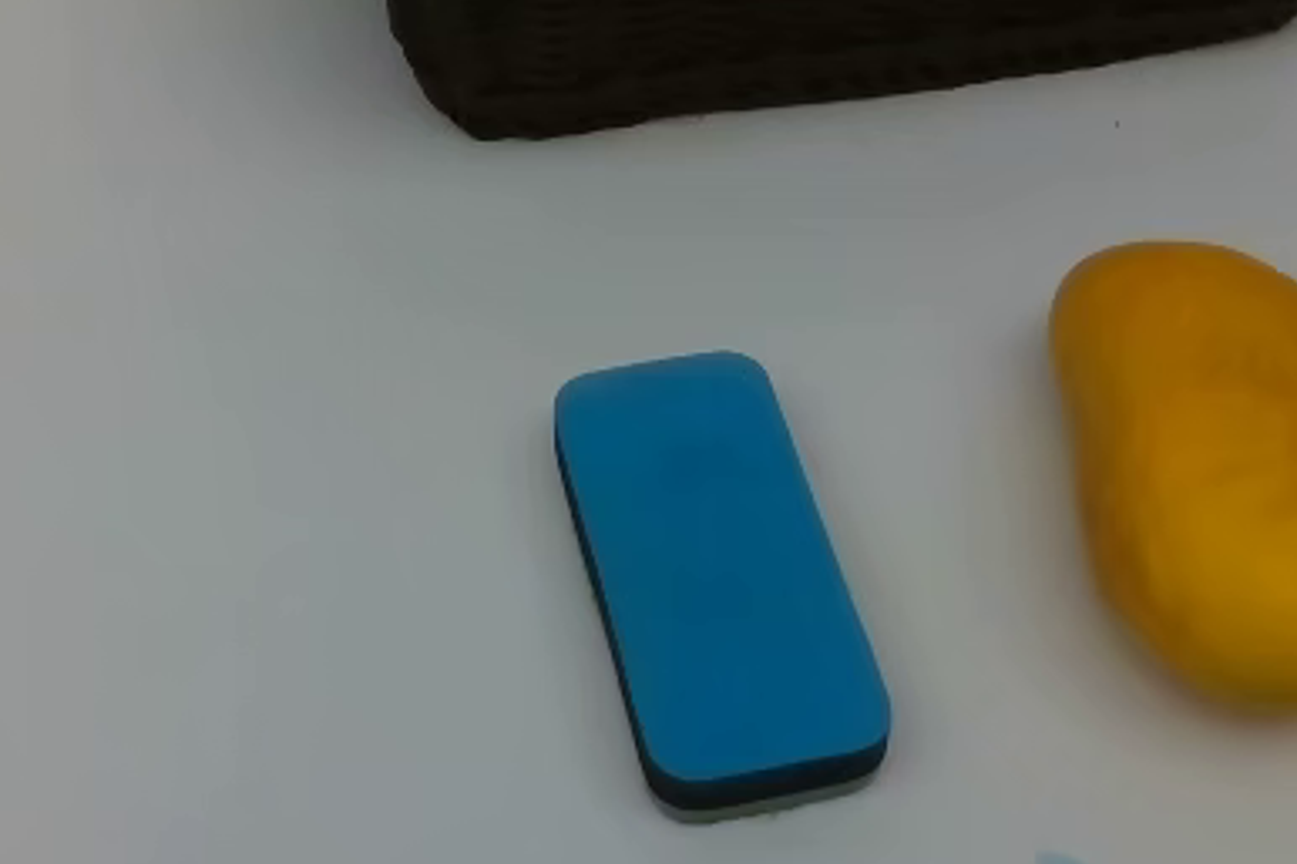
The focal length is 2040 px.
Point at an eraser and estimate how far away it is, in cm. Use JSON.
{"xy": [720, 583], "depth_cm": 41.7}
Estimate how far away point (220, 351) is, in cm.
48.1
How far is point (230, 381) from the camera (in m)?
0.47
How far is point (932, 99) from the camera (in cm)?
52.0
